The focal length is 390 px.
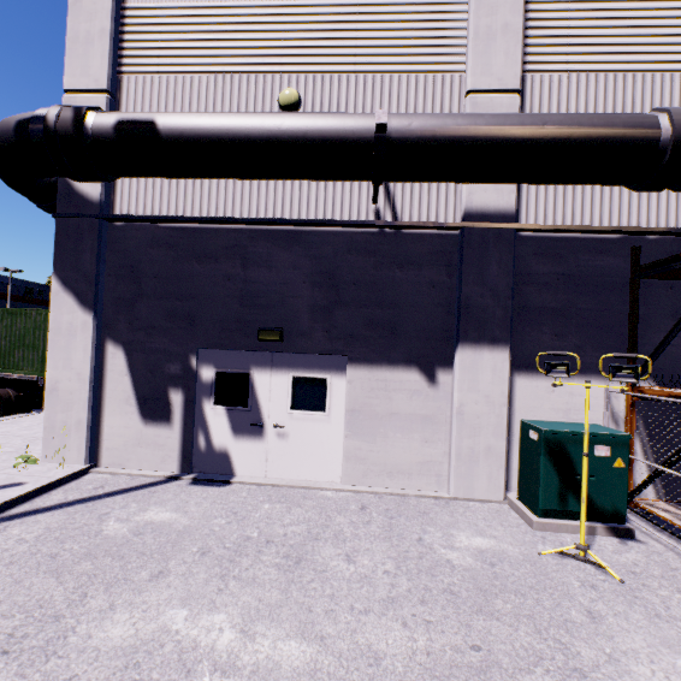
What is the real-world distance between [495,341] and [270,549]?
5114mm

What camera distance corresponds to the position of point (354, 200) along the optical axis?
24.8 ft

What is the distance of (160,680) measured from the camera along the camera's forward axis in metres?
2.93

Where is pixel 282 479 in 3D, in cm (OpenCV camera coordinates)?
(-115, 273, 751)

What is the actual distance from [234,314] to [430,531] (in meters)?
5.15

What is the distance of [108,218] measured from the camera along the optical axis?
24.6 feet

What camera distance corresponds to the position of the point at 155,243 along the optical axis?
25.2ft

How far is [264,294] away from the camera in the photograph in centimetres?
757

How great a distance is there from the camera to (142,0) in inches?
310

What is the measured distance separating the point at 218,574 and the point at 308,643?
146 centimetres

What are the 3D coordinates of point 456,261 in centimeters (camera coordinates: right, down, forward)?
(221, -150, 743)

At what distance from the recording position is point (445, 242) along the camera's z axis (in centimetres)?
745

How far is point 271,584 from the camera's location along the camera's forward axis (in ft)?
13.9

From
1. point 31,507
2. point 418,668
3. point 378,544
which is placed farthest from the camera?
point 31,507

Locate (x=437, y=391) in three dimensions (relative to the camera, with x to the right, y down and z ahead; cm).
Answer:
(184, 98, 737)

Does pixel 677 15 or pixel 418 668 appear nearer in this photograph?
pixel 418 668

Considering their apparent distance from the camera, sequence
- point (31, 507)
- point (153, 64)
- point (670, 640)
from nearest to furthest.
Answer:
point (670, 640)
point (31, 507)
point (153, 64)

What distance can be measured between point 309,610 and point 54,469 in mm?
5992

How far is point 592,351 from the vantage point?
728 cm

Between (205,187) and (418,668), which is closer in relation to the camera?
(418,668)

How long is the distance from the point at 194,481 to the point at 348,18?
9527 mm

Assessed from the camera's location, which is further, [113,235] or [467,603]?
[113,235]

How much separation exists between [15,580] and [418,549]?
4703 millimetres
